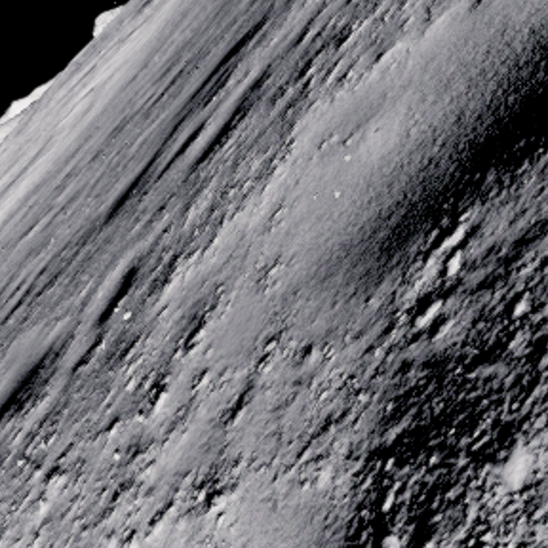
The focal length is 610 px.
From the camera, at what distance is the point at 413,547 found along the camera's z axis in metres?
0.98

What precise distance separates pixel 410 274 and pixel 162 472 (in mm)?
1018

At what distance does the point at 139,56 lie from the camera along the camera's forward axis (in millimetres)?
20180

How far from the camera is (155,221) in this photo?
422cm

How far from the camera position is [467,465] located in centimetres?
99

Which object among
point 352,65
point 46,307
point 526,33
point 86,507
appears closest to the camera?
point 526,33

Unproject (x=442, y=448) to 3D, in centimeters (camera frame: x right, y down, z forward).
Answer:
(31, 32, 106)

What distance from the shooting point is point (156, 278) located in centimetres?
330

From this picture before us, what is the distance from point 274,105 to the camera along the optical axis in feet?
11.9

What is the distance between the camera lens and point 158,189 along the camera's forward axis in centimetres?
499

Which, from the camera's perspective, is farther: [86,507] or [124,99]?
[124,99]

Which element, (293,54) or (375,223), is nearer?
(375,223)

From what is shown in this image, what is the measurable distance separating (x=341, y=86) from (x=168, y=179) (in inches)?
94.8

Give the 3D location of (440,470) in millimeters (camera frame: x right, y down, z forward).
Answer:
(299, 355, 1031)

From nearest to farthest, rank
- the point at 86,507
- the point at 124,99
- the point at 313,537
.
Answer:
1. the point at 313,537
2. the point at 86,507
3. the point at 124,99

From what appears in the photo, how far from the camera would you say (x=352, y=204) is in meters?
1.97

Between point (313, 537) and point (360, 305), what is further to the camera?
point (360, 305)

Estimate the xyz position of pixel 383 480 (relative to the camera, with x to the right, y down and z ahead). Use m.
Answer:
(0.21, 0.40, 1.13)

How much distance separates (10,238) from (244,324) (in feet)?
40.4

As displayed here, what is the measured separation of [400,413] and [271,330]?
75 centimetres

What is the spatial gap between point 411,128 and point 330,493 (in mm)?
1218

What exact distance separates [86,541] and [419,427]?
56.2 inches

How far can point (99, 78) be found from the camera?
83.3 ft
